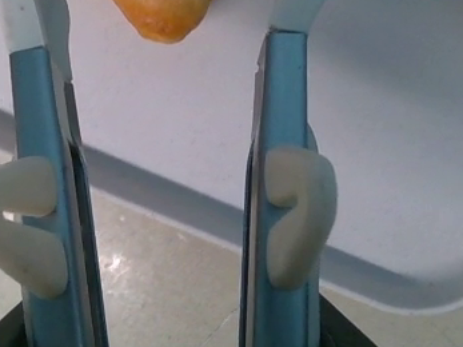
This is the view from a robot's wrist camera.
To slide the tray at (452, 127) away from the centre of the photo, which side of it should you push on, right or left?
left
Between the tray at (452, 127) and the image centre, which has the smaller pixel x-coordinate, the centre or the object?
the centre
